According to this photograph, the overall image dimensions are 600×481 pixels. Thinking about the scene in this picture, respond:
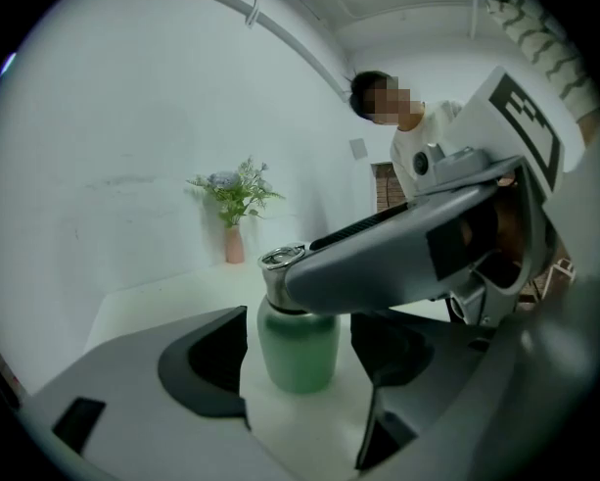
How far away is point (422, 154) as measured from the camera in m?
0.100

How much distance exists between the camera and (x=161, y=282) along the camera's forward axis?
0.303 meters

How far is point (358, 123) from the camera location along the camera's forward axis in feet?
4.173

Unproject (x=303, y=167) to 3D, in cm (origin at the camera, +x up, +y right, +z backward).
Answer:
(41.1, 2.3, -77.1)

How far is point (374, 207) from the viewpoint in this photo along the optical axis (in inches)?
60.65

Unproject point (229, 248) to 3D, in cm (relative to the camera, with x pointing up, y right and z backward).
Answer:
(-2.7, -23.4, -46.3)

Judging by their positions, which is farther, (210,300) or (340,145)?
(340,145)

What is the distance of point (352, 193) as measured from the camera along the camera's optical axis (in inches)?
56.05

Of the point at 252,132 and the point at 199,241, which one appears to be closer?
the point at 199,241

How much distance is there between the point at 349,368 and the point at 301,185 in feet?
2.562

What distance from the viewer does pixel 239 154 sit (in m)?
0.471

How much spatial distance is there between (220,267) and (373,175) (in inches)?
66.10

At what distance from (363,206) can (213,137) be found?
1.475 metres

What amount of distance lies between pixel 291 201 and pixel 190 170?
46.2 cm

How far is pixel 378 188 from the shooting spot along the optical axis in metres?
1.522

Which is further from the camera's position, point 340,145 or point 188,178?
point 340,145

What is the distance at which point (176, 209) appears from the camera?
0.343m
